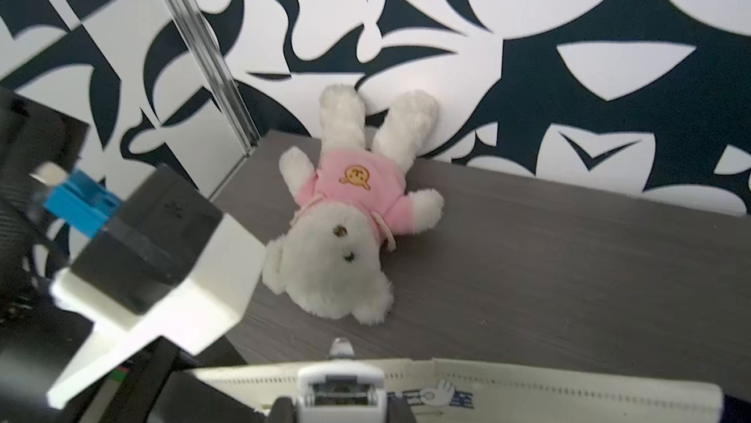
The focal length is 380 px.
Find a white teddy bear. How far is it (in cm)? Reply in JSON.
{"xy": [358, 208], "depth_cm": 43.6}
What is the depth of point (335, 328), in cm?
45.6
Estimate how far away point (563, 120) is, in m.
0.469
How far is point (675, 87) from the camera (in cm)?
39.0
